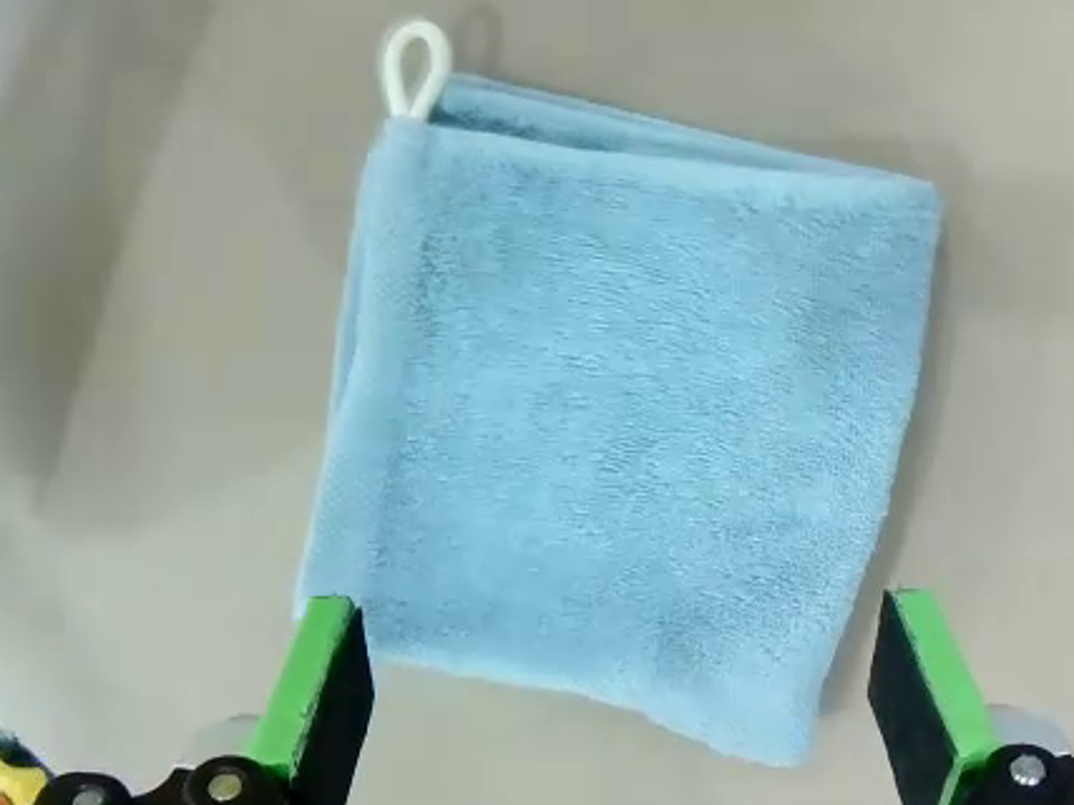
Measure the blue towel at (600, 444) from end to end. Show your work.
Actual span ≈ 17.8 cm
Edge pixels: (545, 685), (675, 127)
Span in the image = sqrt((675 - 545)^2 + (685 - 127)^2) = 573 px
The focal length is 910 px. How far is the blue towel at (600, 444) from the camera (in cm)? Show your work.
Depth = focal length * actual span / span in the image = 910 * 17.8 / 573 = 28.3 cm
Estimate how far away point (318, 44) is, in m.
0.313
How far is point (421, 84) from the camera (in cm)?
29.5
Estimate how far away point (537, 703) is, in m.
0.315
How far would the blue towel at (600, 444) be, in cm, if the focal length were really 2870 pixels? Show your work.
Depth = focal length * actual span / span in the image = 2870 * 17.8 / 573 = 89.2 cm
